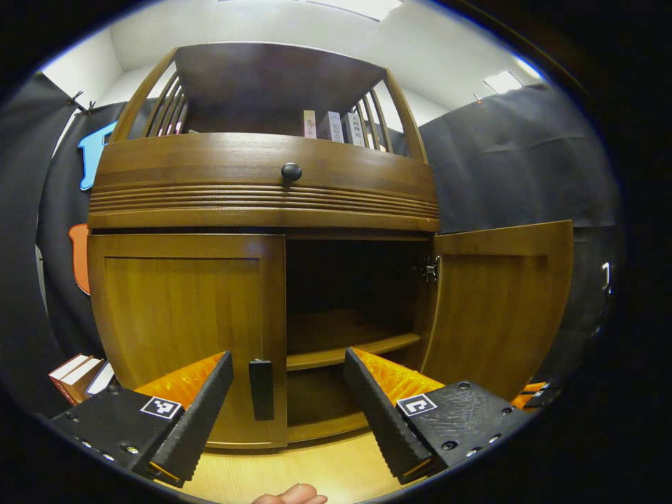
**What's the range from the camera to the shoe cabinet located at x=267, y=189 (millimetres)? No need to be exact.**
~219 mm

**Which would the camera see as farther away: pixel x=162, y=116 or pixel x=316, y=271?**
pixel x=316, y=271

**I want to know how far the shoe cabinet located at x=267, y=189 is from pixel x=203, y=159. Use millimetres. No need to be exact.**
~82 mm

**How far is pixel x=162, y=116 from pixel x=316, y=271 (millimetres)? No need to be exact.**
~550 mm

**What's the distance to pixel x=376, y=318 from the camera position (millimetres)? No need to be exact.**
~461 mm

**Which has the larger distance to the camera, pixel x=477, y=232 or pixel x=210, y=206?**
pixel x=477, y=232

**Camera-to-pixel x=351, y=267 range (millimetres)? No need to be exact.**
~579 mm

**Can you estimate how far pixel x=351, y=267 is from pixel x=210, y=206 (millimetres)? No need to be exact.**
~430 mm

